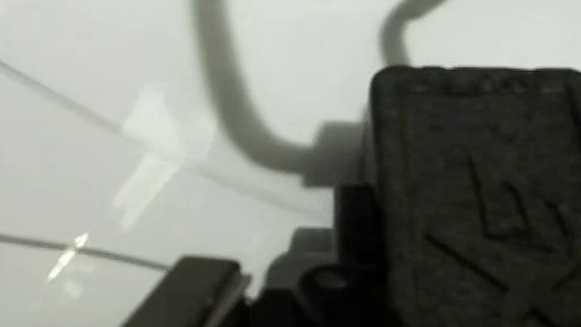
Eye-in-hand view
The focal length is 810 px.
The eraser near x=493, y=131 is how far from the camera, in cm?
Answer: 16.0 centimeters
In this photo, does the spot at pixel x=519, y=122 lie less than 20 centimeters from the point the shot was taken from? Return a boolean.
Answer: true
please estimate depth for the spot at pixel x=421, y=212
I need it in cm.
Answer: 14.8 centimeters
